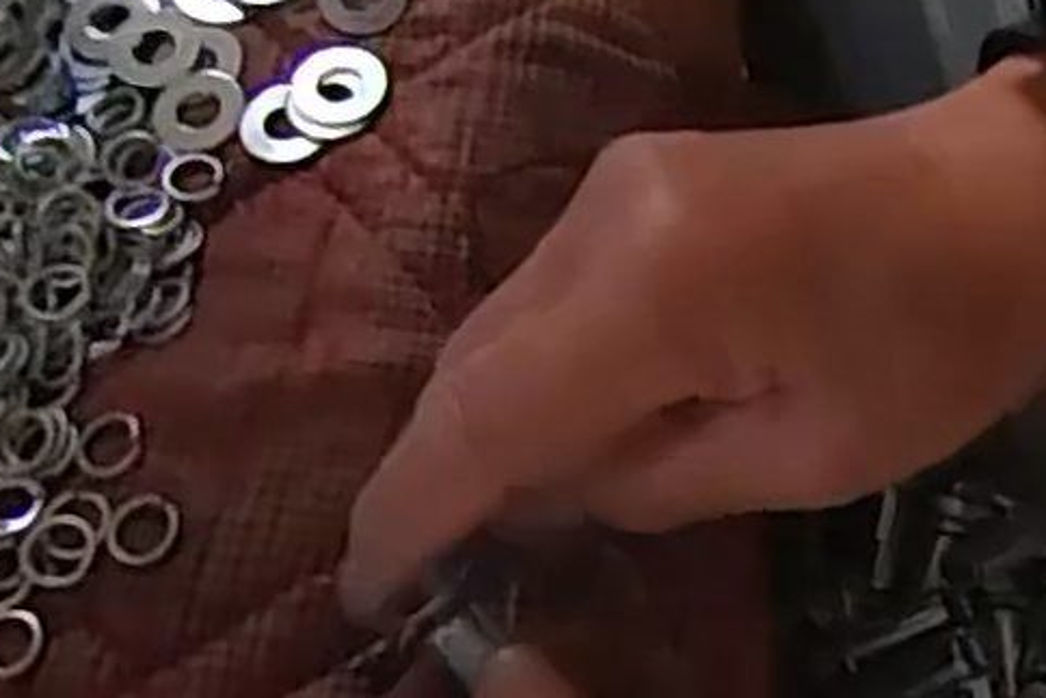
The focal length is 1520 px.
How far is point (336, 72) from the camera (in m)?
0.34
